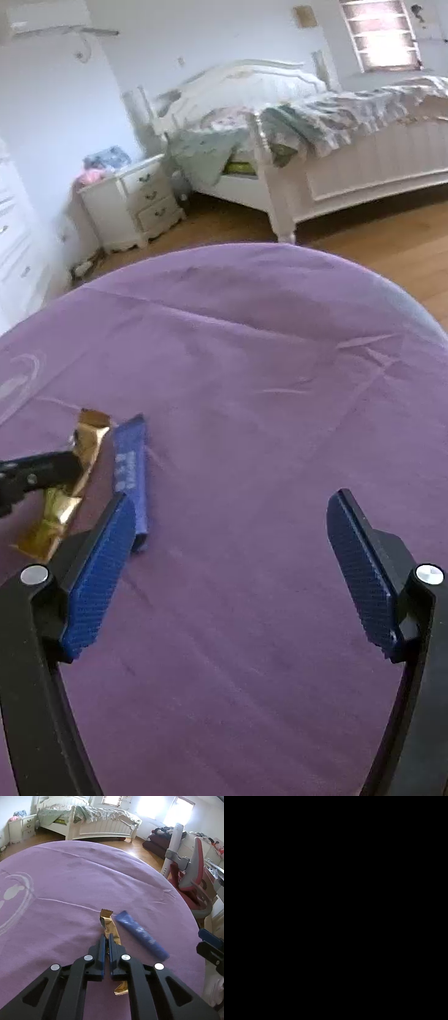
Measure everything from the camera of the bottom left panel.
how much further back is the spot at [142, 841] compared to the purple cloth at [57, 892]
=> Approx. 2692 millimeters
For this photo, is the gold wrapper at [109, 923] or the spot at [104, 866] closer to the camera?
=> The gold wrapper at [109, 923]
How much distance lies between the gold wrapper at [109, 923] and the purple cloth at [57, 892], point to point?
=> Approx. 93 millimeters
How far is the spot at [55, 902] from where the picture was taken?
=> Approx. 137 millimeters
